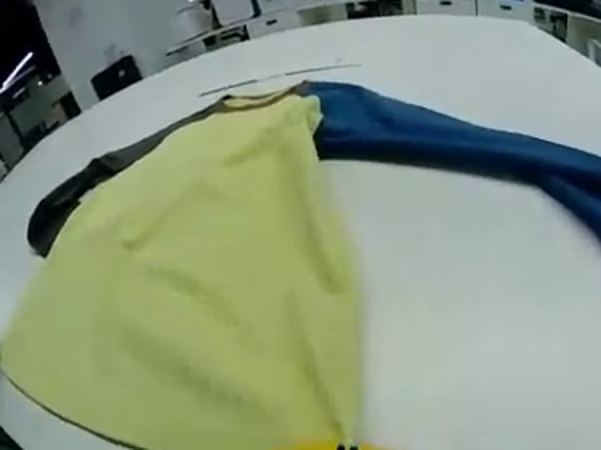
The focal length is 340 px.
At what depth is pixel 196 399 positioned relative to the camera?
0.139 m

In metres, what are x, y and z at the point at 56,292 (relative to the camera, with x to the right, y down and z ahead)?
(-0.223, 0.047, 0.244)

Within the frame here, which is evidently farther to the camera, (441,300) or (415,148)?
(415,148)

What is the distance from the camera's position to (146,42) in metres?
2.371

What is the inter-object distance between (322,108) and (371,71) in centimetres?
16.5

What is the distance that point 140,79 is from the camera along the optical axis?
2367 millimetres

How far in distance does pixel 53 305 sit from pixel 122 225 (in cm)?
9.7

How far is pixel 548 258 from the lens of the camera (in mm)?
150

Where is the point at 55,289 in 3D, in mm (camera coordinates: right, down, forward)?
(-229, 45, 249)

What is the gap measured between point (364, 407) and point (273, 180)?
0.182 metres

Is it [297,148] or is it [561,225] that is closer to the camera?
[561,225]

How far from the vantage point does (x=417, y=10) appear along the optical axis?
1.813 m

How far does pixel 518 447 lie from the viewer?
0.089m

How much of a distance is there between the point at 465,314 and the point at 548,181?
12.8 cm

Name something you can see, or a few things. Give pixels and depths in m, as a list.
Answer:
- blue sleeve [484,152]: 0.215 m
- white table [532,325]: 0.125 m
- dark grey sleeve [84,189]: 0.417 m

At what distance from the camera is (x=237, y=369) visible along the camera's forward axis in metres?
0.145

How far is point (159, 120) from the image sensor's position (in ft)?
1.805

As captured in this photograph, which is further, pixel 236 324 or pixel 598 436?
pixel 236 324
